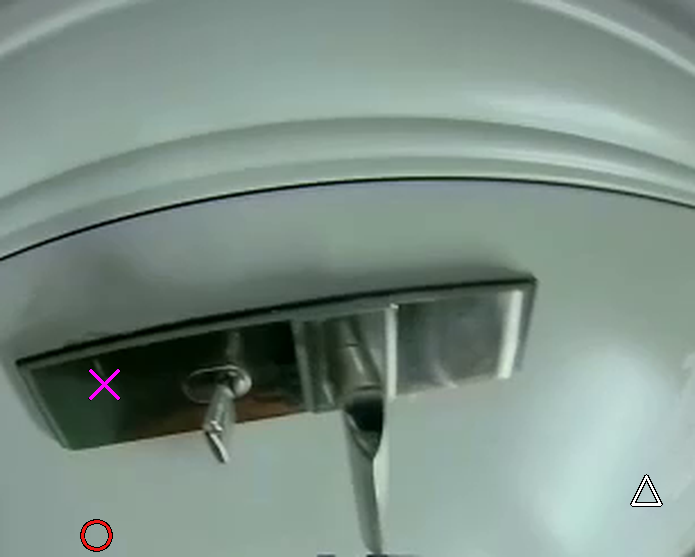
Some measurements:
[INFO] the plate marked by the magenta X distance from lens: 17 cm
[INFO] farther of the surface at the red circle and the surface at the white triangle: The surface at the white triangle
